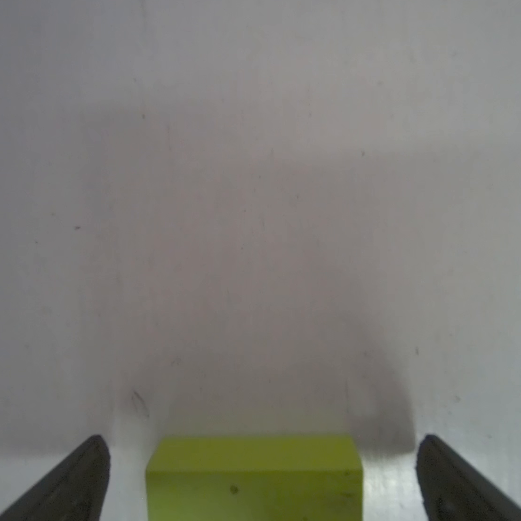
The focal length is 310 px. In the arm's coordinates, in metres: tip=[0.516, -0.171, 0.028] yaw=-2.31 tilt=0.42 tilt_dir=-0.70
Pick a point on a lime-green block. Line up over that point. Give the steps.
Lime-green block: pixel (253, 481)
Where the gripper would land: (246, 441)
Gap right in the image ≈ 0.002 m
Gap up in the image ≈ -0.004 m
Image right, in the arm's axes = (cos(yaw), sin(yaw)) = (cos(-2.31), sin(-2.31)) = (-0.674, -0.739)
Image up, in the arm's axes = (-sin(yaw), cos(yaw)) = (0.739, -0.674)
Move = gap right * image right + gap up * image up = 0.002 * (-0.674, -0.739) + (-0.004) * (0.739, -0.674) = (-0.004, 0.001) m
New position = tip + move = (0.516, -0.171) + (-0.004, 0.001) = (0.512, -0.170) m
Distance to move = sqrt((-0.004)^2 + 0.001^2) = 0.004 m
Lined up before the move (within 0.02 m)? 0.004 < 0.02, so yes
